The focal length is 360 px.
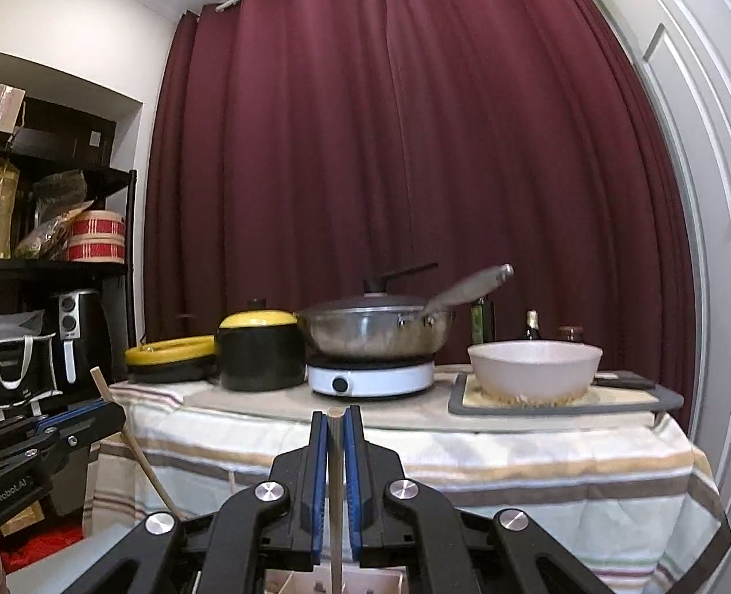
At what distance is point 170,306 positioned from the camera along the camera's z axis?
3.755 ft

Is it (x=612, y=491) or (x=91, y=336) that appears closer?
(x=612, y=491)

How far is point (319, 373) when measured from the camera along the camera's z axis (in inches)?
24.31

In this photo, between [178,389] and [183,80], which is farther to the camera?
[183,80]

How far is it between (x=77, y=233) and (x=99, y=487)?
0.77 m

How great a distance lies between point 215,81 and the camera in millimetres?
1157

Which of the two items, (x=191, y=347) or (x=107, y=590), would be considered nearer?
(x=107, y=590)

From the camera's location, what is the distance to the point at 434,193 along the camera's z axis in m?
0.94

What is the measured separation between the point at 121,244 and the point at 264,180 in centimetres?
54.0

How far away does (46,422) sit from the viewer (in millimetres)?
122

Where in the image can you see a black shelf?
(14,233)

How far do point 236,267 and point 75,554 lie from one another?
3.146ft

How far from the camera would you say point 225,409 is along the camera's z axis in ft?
2.01

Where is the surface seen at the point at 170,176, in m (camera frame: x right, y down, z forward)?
(-0.723, -0.479, 1.142)

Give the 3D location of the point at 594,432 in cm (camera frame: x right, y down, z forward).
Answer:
(32.6, 17.7, 39.3)

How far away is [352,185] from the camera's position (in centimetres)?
103.2

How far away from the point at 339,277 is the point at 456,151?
50.4cm

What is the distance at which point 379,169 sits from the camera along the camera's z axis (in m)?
1.02
